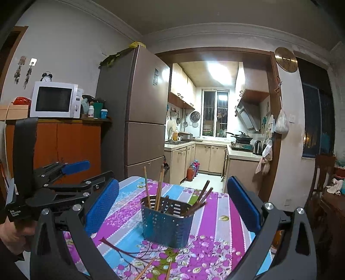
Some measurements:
Compared with the spot at (244, 139), is the spot at (144, 113) closer to the camera? Format: JSON -> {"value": true}
Compared with the spot at (142, 167), is the spot at (89, 193) closer to the camera? Format: JSON -> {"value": true}
Compared with the spot at (142, 167), is the spot at (115, 229) closer to the camera? Format: JSON -> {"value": true}
does the camera sit more than 7 metres from the spot at (198, 154)
Format: JSON -> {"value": false}
